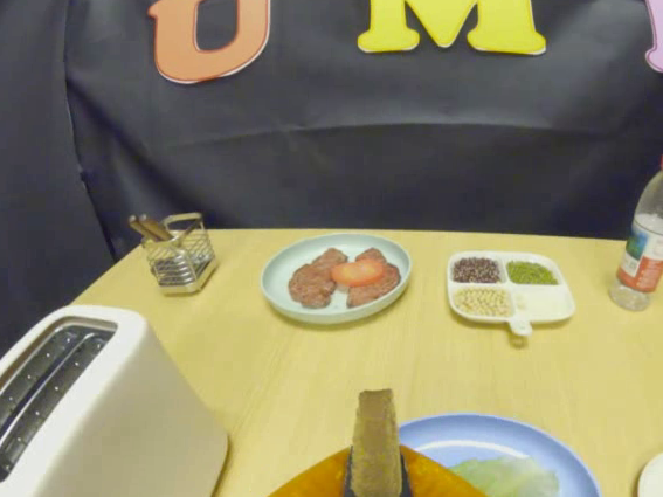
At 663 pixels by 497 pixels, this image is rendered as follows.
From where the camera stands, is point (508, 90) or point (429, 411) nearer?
point (429, 411)

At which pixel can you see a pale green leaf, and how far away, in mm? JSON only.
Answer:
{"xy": [513, 488], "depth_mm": 187}

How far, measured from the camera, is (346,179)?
73.8 cm

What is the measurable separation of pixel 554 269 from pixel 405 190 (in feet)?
1.159

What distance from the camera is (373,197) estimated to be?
74.4 centimetres

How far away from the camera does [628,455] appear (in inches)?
7.72

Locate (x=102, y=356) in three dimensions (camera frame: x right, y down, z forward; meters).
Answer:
(-0.134, 0.064, 0.177)

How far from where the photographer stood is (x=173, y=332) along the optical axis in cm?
43.4

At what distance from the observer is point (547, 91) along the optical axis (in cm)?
57.0

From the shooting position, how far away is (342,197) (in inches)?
29.76

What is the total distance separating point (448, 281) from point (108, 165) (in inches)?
33.02

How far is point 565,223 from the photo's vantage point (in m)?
0.678

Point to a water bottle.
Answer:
(649, 236)

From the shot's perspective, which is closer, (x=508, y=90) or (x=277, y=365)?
(x=277, y=365)

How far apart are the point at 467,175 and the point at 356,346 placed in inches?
18.62

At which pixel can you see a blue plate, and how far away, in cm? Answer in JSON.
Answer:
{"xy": [505, 435], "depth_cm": 23.3}

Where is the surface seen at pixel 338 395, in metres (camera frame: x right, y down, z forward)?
(0.003, 0.155, 0.324)

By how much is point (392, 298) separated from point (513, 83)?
526 mm

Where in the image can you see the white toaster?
(84, 441)

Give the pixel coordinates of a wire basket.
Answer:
(179, 254)

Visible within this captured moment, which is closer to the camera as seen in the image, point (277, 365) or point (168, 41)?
point (277, 365)

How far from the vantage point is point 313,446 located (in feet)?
0.892
